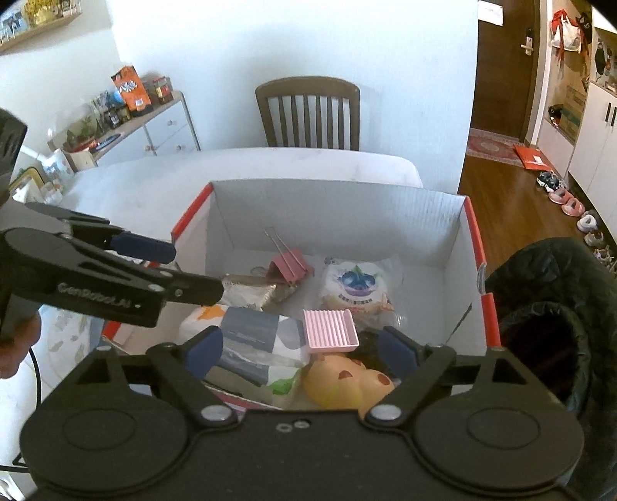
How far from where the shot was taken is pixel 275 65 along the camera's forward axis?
952 mm

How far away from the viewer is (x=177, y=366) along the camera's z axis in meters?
0.08

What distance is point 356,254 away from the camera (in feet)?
1.08

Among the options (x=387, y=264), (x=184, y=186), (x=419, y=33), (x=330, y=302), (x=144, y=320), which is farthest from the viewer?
(x=419, y=33)

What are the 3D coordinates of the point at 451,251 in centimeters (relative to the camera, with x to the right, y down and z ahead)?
(16.2, -1.3, 28.5)

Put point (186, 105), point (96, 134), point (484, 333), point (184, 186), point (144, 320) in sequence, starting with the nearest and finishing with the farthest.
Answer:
point (144, 320), point (484, 333), point (184, 186), point (96, 134), point (186, 105)

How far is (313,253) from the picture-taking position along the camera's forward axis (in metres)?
0.35

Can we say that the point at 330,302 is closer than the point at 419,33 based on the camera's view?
Yes

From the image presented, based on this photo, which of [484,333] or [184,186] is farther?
[184,186]

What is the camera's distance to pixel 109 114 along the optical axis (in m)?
0.94

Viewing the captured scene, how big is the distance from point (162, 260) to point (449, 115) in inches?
45.86

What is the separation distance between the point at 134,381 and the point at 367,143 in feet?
4.09

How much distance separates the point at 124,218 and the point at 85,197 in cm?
28.8

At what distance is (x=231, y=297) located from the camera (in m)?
0.27

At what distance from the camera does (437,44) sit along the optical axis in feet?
2.39

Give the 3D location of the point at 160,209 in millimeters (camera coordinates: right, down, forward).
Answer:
(-266, -101, 483)

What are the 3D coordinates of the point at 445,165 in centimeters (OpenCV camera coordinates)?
(62.9, -43.3, 110.8)

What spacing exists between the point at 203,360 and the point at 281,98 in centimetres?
120.0

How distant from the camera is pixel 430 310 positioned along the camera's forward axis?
0.28 metres

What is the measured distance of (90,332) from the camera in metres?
0.31

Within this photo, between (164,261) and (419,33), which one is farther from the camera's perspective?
(419,33)

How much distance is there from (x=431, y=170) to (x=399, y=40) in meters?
0.59

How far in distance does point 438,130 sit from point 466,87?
23.3 cm
